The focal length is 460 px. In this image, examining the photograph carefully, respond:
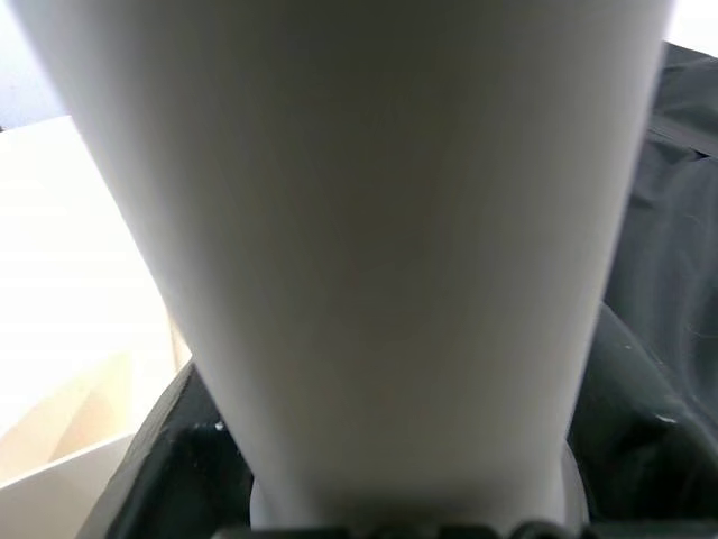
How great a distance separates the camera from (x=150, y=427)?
0.07 m

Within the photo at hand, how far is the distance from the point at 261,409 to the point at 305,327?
1.7 cm

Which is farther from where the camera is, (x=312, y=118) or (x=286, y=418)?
(x=286, y=418)

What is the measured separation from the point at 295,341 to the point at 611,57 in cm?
4.6

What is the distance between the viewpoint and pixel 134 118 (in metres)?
0.05

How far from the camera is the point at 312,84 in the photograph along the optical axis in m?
0.04

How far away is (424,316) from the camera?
0.174 ft

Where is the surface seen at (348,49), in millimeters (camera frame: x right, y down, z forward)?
(-1, -19, 40)

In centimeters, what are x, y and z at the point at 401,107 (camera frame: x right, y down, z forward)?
(0.4, -1.5, 4.2)

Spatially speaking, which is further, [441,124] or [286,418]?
[286,418]

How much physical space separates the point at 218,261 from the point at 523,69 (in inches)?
1.49

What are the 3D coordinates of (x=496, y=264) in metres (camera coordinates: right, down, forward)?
(0.015, 0.000, 0.051)

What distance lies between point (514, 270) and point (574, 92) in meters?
0.02

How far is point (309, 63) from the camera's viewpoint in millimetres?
41

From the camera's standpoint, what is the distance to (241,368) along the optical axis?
62mm

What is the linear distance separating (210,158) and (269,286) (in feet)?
0.05

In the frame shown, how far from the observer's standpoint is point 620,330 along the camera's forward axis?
7.0 cm

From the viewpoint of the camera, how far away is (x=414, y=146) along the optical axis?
4.4 cm

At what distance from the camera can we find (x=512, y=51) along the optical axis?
0.04m
